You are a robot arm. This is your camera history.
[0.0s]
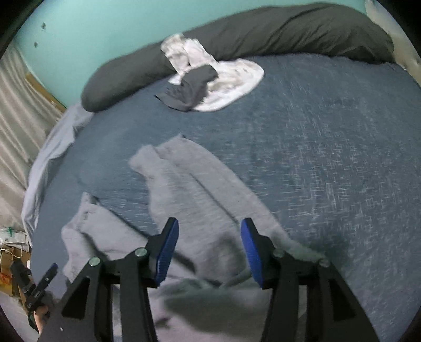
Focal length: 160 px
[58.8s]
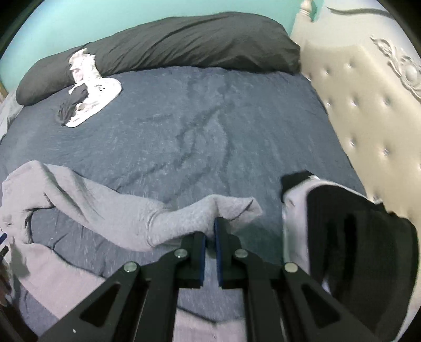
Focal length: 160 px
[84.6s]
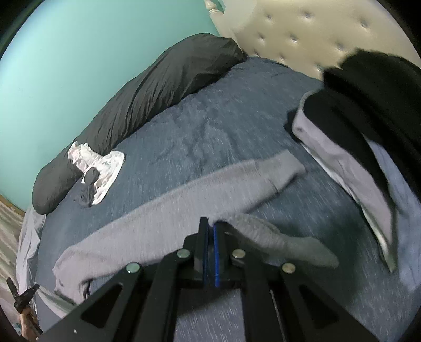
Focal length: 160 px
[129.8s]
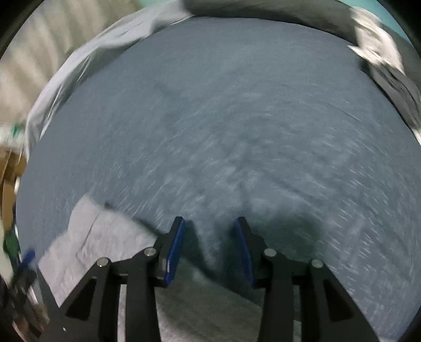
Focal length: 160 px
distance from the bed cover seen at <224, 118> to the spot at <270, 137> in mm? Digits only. 58
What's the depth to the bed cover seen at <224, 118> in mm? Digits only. 175
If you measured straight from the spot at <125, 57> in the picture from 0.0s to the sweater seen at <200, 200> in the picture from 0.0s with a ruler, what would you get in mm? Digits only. 998
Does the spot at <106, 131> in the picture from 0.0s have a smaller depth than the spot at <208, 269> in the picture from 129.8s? no
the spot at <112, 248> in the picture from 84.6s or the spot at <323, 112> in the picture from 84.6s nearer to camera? spot at <323, 112> in the picture from 84.6s
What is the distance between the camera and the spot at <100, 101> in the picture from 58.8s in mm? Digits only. 456
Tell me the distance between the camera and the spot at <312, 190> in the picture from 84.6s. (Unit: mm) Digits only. 254
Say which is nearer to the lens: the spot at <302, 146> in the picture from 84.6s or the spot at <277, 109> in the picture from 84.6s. spot at <302, 146> in the picture from 84.6s
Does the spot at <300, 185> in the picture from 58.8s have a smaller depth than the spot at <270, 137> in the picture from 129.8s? no
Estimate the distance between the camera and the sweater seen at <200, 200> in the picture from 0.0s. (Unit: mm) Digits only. 234
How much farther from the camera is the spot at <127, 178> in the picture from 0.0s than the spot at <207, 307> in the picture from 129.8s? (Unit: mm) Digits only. 251
